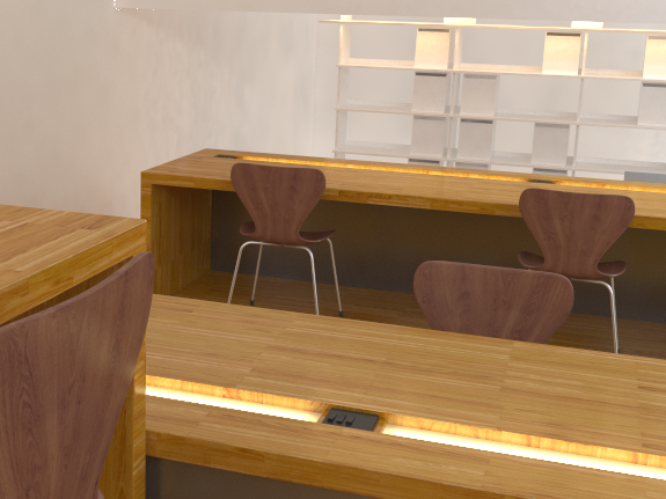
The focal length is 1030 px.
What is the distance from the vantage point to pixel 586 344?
168 inches

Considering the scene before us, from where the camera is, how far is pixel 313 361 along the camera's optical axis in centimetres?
214

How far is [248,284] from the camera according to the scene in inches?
192

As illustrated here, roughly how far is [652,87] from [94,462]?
22.8 ft

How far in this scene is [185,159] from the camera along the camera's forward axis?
464cm

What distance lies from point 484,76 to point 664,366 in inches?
232

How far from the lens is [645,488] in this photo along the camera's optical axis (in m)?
1.68

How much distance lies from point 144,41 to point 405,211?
3452mm

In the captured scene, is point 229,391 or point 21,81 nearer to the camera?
point 229,391

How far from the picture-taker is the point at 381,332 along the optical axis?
7.72ft

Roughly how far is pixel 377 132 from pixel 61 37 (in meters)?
6.27

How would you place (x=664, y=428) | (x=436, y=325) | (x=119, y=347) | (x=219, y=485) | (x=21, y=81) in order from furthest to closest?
1. (x=21, y=81)
2. (x=436, y=325)
3. (x=664, y=428)
4. (x=219, y=485)
5. (x=119, y=347)

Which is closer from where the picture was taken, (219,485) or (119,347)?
(119,347)

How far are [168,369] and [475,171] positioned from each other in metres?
2.80

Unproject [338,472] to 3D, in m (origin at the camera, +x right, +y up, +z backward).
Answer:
(0.01, -0.36, -1.69)

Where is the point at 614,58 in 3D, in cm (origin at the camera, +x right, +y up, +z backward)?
(300, 205, -1132)

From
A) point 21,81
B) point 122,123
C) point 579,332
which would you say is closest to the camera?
point 579,332

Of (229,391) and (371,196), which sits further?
(371,196)

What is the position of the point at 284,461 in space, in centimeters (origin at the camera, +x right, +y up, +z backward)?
(-8, -35, -171)

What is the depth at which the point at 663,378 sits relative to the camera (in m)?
2.17

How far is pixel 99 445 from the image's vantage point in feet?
3.59

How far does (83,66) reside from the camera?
658 centimetres

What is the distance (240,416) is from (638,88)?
1028 cm
